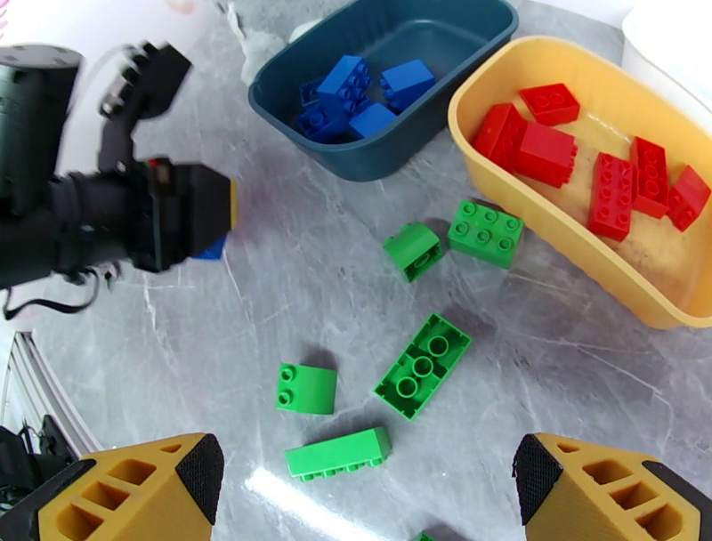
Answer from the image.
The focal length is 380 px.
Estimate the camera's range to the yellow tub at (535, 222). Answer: approx. 228 mm
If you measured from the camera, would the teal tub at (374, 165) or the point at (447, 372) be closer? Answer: the point at (447, 372)
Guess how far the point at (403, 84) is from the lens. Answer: approx. 286 mm
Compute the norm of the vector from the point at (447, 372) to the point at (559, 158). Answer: approx. 167 mm
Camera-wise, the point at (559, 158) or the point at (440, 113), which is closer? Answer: the point at (559, 158)
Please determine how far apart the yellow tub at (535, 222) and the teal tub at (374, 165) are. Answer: approx. 122 mm
